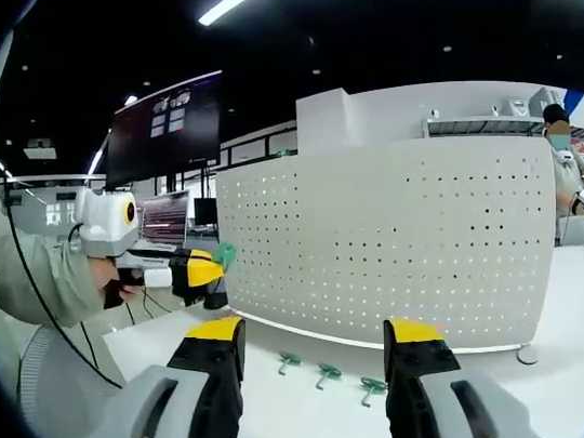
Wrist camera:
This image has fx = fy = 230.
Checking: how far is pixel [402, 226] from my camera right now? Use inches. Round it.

13

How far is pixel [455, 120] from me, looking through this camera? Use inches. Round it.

67

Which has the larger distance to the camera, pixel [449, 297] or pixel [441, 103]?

pixel [441, 103]

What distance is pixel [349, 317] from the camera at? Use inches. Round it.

15

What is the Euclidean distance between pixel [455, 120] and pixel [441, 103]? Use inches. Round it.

24

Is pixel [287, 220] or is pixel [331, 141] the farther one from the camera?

pixel [331, 141]

